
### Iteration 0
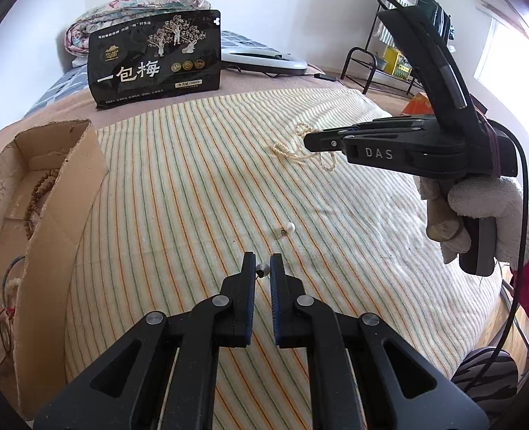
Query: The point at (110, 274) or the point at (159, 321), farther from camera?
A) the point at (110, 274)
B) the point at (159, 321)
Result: A
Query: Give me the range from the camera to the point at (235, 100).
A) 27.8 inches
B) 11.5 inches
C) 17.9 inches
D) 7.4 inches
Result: B

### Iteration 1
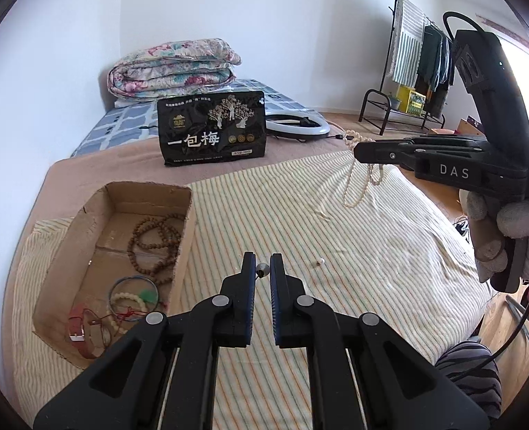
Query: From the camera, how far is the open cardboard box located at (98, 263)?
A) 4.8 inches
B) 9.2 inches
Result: B
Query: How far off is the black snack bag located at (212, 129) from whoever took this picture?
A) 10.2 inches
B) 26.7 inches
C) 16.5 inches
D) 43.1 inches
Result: C
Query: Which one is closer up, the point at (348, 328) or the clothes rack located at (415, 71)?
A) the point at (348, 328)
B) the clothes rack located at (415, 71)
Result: A
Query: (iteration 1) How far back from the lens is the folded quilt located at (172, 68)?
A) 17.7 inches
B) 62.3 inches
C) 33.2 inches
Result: C

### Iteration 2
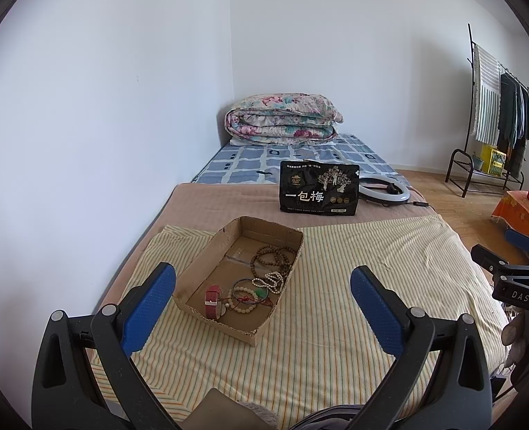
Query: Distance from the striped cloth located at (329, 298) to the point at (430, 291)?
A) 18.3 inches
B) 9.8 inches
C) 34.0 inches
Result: B
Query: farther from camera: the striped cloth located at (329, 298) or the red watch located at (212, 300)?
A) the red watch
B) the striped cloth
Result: B
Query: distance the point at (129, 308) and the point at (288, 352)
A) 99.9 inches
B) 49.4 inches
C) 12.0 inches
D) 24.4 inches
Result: C
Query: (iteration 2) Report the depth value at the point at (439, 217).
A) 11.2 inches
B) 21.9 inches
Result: B
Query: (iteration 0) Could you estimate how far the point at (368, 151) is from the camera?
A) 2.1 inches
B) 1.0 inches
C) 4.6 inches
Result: C
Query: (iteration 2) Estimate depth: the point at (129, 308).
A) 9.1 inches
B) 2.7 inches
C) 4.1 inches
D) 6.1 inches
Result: B
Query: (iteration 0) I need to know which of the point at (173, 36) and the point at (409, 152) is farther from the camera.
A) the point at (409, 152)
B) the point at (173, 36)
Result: B
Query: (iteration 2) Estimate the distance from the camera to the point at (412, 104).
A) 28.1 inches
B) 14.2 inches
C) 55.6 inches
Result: C
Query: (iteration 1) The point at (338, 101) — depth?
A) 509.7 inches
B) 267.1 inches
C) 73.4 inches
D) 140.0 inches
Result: C
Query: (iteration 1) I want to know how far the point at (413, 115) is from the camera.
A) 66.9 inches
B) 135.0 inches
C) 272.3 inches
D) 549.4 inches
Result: A
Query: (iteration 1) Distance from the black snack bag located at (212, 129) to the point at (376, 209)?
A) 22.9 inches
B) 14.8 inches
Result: B
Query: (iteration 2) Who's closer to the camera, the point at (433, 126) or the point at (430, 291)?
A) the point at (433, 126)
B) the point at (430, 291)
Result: B
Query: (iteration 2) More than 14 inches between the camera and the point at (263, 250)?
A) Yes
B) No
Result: A
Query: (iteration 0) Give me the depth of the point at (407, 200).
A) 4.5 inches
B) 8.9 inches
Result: B
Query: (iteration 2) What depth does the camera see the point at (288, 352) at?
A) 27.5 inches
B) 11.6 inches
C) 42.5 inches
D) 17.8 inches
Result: B
